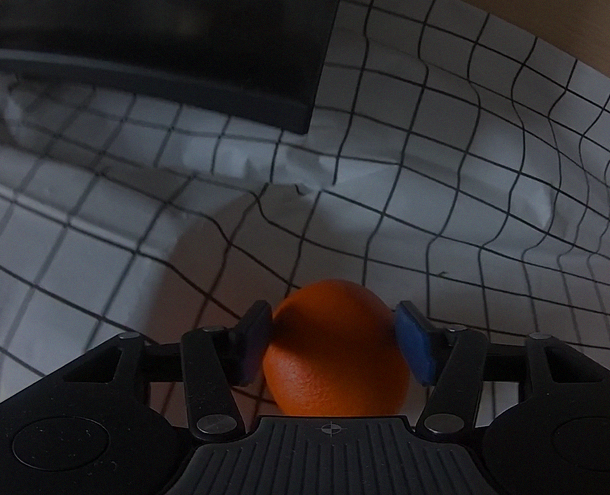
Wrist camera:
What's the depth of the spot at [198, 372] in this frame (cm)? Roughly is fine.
8 centimeters.

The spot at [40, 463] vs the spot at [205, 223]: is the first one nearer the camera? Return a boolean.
True

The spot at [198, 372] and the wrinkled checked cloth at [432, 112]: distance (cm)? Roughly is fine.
25 centimeters.

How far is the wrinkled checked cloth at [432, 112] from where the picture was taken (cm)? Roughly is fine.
26 centimeters.

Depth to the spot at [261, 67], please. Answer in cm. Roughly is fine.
18 centimeters.

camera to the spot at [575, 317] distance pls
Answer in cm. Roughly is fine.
26 centimeters.

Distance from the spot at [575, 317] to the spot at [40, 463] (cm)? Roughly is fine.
35 centimeters.

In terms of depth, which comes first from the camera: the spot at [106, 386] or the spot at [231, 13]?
The spot at [106, 386].

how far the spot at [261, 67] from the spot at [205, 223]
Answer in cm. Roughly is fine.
9 centimeters.

